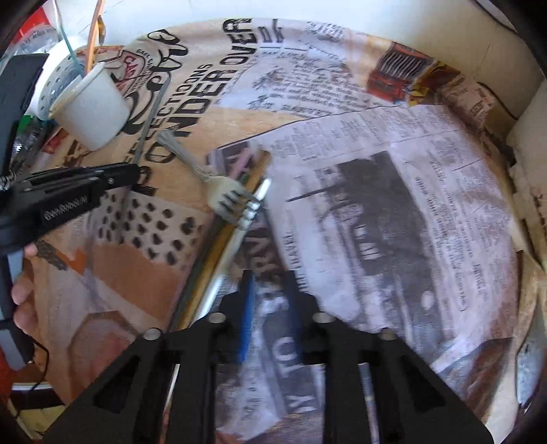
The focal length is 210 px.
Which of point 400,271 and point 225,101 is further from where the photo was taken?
point 225,101

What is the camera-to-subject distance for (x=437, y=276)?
11.5 cm

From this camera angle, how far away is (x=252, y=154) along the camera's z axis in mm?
160

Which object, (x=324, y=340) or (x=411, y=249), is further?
(x=411, y=249)

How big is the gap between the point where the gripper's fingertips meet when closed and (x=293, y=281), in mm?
24

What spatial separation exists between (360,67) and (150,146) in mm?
276

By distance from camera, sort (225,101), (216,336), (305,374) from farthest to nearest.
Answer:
(225,101) > (305,374) > (216,336)

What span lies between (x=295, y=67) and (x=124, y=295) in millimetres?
298

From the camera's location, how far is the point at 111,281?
136 millimetres

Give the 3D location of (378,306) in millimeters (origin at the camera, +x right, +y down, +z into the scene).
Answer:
(71, 52, 115)

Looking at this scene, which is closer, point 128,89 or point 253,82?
point 253,82

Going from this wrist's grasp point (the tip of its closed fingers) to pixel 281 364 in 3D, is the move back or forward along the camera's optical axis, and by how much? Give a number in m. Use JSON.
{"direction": "back", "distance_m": 0.020}

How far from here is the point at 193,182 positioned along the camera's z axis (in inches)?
6.22

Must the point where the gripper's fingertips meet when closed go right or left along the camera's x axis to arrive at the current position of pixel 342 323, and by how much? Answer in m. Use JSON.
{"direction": "right", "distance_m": 0.031}

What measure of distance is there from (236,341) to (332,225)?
0.309ft

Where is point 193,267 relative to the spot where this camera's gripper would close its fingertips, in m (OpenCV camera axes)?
(-0.050, -0.009, 0.003)

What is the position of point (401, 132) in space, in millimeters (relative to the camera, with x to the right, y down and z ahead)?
(130, -91, 160)

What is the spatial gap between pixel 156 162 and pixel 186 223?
76mm

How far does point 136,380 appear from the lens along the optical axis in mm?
43

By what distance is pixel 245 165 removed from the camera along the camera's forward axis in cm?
15.6

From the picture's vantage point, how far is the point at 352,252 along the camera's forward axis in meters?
0.127

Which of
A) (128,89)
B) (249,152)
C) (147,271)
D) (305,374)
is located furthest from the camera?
(128,89)

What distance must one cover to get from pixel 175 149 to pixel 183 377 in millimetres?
181

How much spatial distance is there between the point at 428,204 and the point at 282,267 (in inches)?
5.06

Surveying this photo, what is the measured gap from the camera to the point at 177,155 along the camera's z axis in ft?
0.557

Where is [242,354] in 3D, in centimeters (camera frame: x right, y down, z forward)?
(-1.0, 5.1, 7.1)

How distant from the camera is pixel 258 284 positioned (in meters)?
0.127
